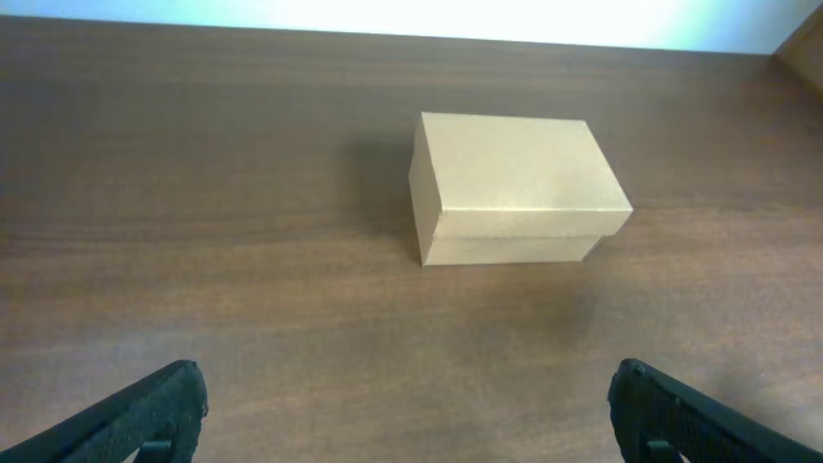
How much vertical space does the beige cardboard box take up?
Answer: It stands 10.5 centimetres high.
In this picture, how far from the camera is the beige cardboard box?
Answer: Roughly 39.1 centimetres.
